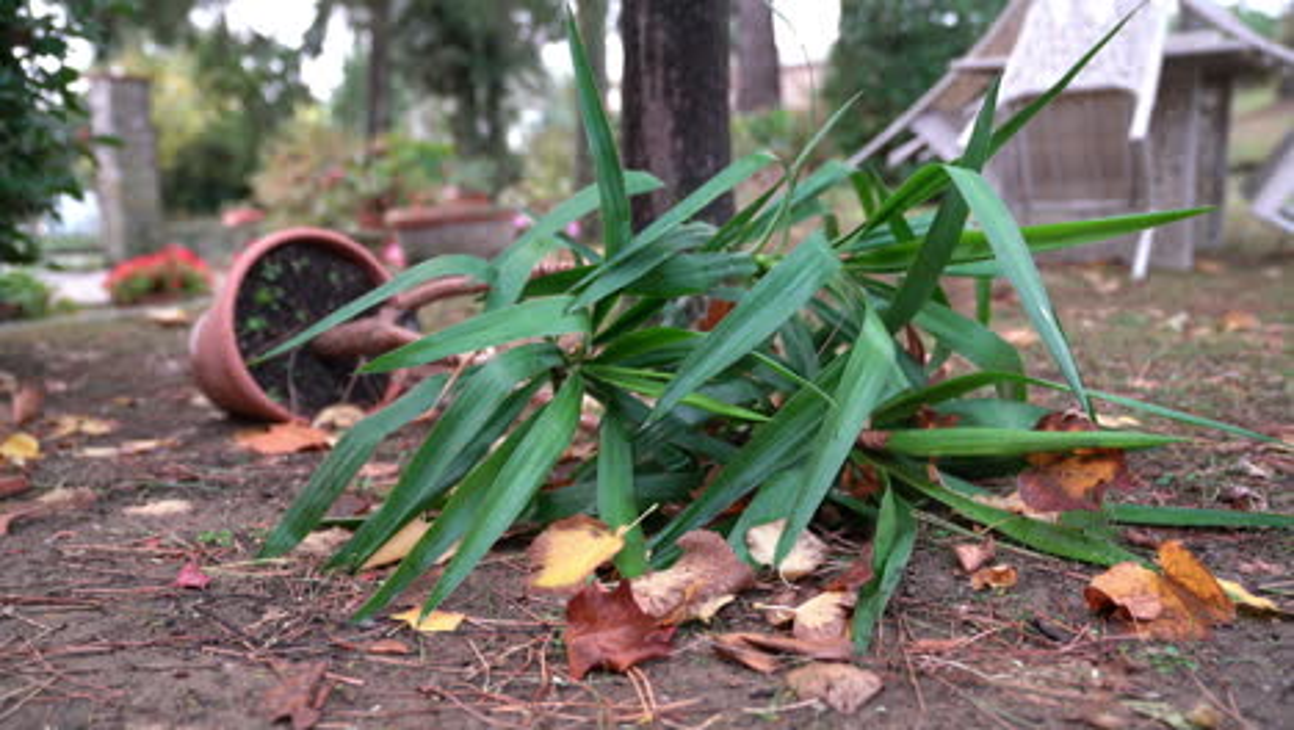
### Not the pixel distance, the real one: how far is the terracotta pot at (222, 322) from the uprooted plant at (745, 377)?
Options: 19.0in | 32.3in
32.3in

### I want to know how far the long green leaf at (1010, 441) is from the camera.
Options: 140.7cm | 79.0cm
140.7cm

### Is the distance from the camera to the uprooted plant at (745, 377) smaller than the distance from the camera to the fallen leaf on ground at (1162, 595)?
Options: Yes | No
No

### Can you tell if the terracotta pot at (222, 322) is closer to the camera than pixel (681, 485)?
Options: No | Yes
No

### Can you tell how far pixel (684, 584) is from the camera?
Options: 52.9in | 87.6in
52.9in

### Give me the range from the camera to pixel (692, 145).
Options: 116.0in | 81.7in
81.7in

